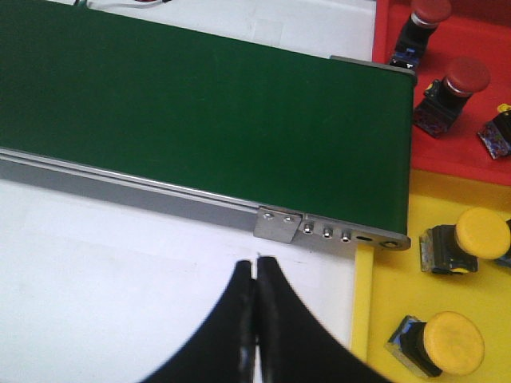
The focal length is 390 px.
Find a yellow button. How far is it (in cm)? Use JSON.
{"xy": [453, 339], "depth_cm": 25.0}
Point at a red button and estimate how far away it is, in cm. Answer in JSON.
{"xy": [425, 12], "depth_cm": 37.3}
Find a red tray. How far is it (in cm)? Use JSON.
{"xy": [476, 32], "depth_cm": 47.1}
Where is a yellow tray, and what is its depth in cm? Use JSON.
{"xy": [405, 290], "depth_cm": 33.7}
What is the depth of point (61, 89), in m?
0.32
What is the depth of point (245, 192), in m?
0.29
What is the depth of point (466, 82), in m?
0.34
